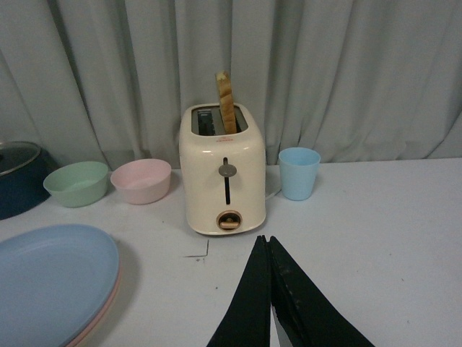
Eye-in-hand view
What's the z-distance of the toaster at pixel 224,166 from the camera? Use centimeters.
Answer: 39.0 cm, roughly.
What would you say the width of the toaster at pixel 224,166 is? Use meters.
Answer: The toaster at pixel 224,166: about 0.125 m.
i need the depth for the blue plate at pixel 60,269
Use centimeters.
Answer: It's roughly 41.3 cm from the lens.
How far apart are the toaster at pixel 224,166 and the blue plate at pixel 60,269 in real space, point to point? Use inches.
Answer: Estimated: 11.1 in.
